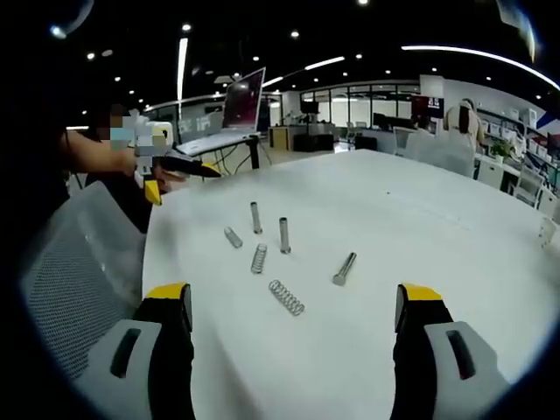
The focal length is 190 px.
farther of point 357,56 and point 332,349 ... Point 357,56.
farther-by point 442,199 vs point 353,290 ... 208 mm.
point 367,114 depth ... 4917 mm.
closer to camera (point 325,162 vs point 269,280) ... Point 269,280.
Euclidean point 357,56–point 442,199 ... 4850 mm.
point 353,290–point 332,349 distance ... 85 mm.
